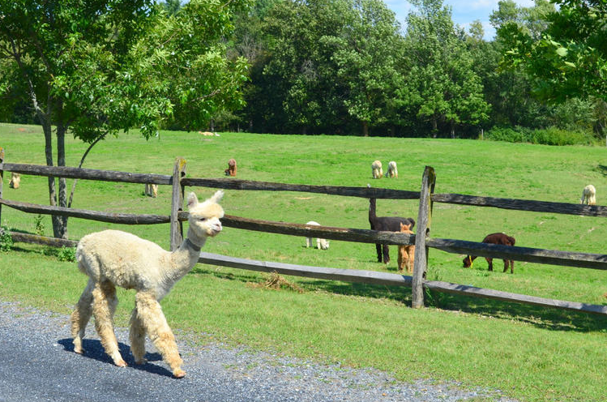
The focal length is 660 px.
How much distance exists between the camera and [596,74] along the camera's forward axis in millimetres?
9881

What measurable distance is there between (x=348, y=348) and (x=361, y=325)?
126cm

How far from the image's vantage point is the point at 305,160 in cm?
4310

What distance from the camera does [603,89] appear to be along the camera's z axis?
1000cm

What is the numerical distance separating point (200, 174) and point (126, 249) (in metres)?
30.2

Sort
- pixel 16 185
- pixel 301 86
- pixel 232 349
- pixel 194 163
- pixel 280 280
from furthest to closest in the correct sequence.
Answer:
pixel 301 86
pixel 194 163
pixel 16 185
pixel 280 280
pixel 232 349

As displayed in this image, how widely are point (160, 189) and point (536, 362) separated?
2681 cm

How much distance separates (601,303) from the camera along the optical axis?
477 inches

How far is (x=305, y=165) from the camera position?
41164 mm

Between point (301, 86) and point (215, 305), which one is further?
point (301, 86)

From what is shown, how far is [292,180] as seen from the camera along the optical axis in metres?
36.3

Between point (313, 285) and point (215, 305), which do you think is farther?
point (313, 285)

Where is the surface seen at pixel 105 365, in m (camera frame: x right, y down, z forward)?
(-2.17, 1.80, 7.34)

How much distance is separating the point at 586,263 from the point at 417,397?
4.81m

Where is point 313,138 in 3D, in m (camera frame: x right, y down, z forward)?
(0.83, -5.28, 56.43)

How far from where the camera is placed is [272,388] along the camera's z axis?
676 centimetres

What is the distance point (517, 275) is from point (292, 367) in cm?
991

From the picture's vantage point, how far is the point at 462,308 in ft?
37.0

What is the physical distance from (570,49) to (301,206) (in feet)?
67.3

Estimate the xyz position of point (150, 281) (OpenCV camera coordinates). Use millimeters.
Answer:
(-1616, 851, 7036)

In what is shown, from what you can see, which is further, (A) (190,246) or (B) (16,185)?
(B) (16,185)

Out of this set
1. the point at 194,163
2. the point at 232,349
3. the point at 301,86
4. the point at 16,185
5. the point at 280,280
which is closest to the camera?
the point at 232,349

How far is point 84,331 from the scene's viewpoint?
8.17 m
